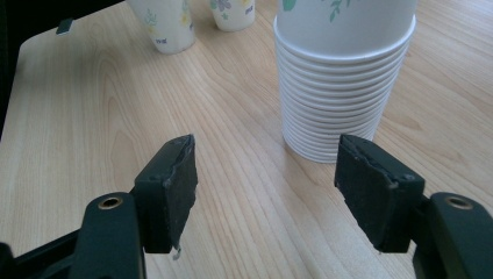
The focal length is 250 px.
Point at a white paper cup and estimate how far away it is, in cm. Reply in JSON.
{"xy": [233, 12], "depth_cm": 30.2}
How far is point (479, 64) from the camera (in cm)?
22.3
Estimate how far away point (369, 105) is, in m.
0.143
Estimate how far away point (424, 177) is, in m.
0.172
